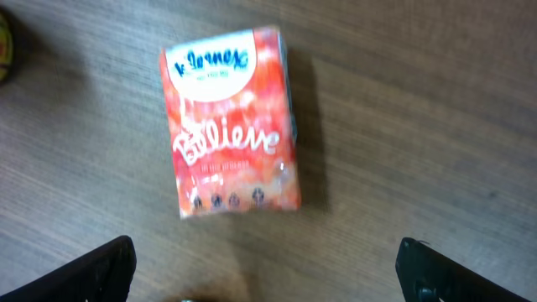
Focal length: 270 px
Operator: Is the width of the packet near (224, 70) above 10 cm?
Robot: No.
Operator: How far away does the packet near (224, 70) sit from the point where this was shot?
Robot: 10.7 cm.
